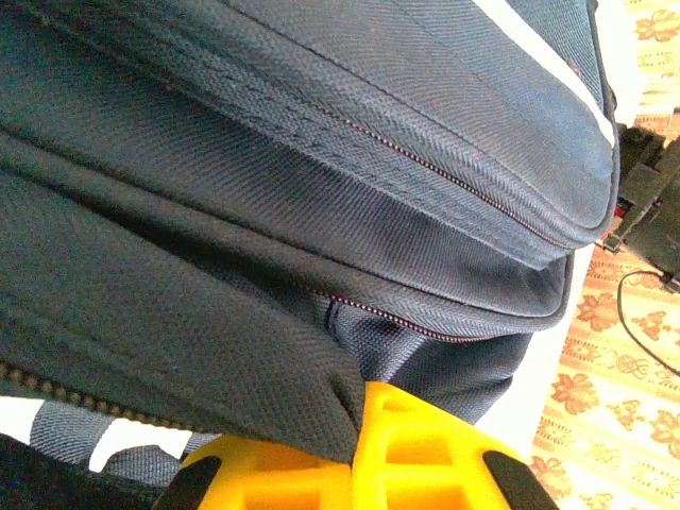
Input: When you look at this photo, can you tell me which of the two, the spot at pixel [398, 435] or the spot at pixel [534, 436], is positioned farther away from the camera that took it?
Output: the spot at pixel [534, 436]
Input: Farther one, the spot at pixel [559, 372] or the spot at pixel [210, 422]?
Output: the spot at pixel [559, 372]
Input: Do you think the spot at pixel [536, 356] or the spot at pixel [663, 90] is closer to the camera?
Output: the spot at pixel [536, 356]
